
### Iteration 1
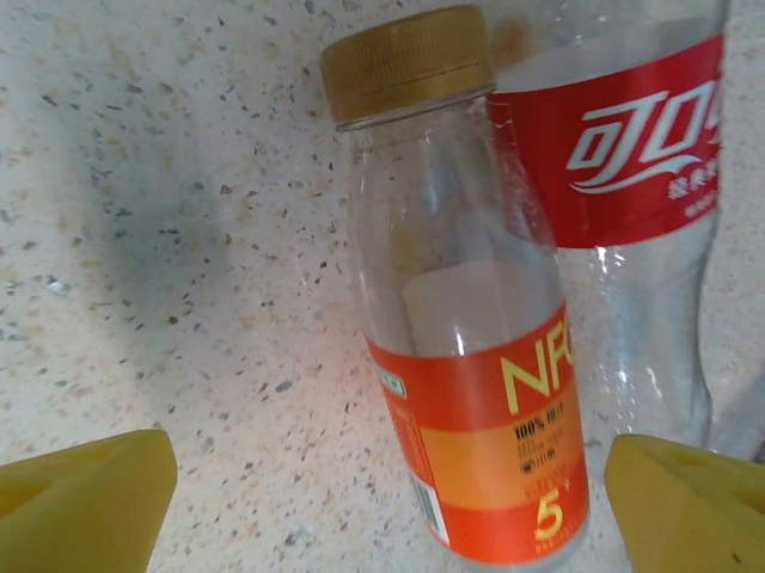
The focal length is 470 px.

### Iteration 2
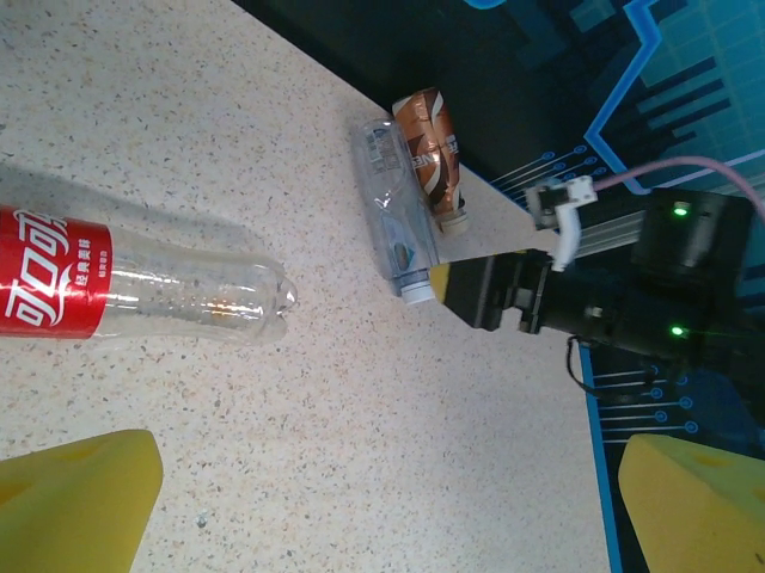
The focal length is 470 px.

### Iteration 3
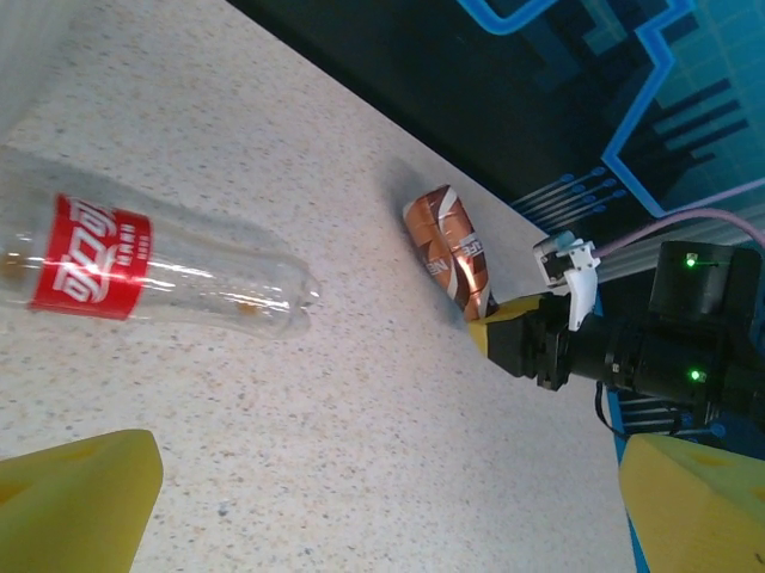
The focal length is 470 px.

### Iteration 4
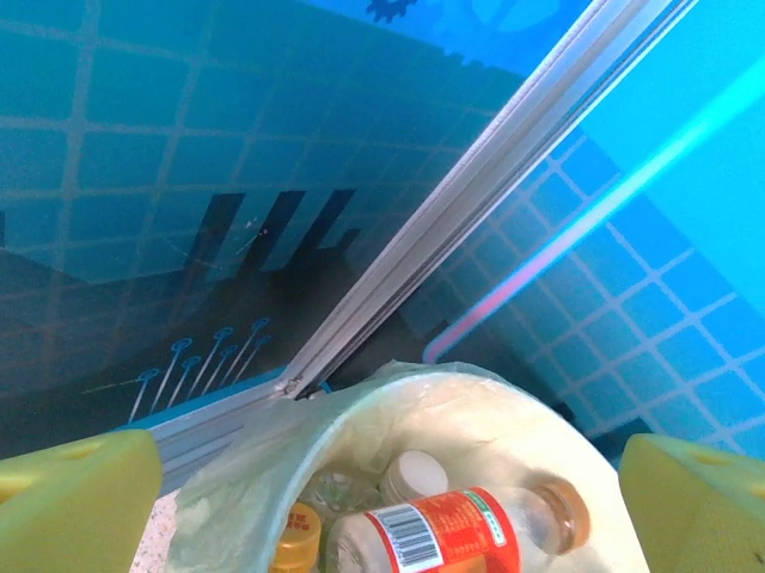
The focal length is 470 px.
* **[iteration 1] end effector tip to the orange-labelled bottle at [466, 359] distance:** 2.9 cm
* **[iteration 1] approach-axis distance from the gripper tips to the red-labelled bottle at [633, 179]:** 4.9 cm
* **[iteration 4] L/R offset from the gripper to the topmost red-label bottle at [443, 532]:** Right by 2.7 cm
